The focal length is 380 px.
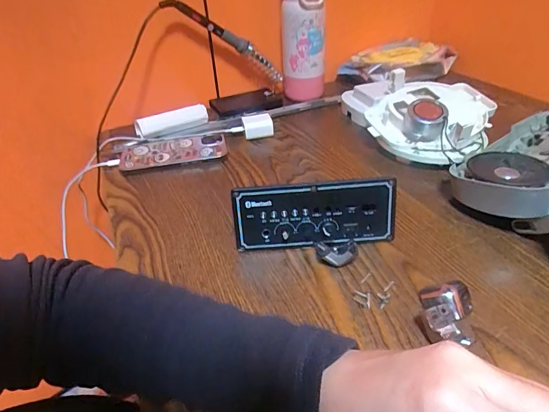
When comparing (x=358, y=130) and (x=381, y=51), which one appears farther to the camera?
(x=381, y=51)

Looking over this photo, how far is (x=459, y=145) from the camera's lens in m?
0.443

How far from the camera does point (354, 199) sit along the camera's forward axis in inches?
13.52

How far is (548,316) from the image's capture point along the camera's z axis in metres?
0.287

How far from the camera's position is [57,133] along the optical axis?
56.2 cm

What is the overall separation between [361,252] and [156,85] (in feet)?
1.303

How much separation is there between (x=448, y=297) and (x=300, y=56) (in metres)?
0.414

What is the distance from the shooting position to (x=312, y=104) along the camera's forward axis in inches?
23.39

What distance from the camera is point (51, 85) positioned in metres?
0.455

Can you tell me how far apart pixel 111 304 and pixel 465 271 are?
0.939ft

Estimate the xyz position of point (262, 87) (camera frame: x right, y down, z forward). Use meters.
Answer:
(-0.021, -0.207, 0.654)

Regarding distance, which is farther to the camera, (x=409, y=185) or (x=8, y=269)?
(x=409, y=185)

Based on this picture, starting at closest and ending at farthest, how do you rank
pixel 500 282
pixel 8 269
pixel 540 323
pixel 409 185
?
pixel 8 269 → pixel 540 323 → pixel 500 282 → pixel 409 185

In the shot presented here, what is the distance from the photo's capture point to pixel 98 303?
244 mm

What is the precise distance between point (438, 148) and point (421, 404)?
1.214ft

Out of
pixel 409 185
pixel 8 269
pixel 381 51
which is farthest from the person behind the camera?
pixel 381 51

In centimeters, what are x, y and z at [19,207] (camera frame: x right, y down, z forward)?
(-46.2, 0.2, 68.1)

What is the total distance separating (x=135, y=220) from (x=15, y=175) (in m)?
0.341

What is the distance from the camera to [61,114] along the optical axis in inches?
20.53

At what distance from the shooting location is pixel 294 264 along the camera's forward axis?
353 millimetres

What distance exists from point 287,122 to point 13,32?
35.2cm

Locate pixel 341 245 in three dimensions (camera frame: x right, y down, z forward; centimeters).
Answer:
(6.5, 3.8, 36.1)

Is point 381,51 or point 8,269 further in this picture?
point 381,51
